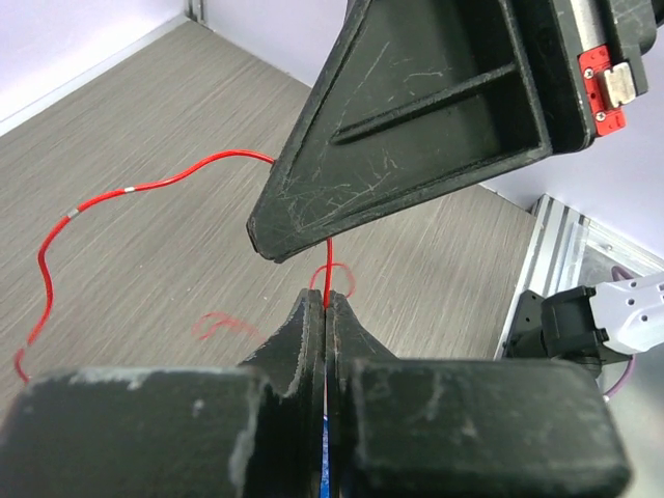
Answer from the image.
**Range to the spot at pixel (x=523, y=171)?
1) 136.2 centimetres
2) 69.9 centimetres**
2

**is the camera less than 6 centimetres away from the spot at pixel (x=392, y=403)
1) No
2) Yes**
2

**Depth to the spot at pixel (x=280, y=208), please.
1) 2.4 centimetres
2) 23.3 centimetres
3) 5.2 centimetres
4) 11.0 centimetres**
4

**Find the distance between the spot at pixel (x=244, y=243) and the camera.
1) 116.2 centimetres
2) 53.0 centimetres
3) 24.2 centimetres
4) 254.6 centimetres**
2

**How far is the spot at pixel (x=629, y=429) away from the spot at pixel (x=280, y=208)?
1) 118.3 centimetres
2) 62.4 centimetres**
2

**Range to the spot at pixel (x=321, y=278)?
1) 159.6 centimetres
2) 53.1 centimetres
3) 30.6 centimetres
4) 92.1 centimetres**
2

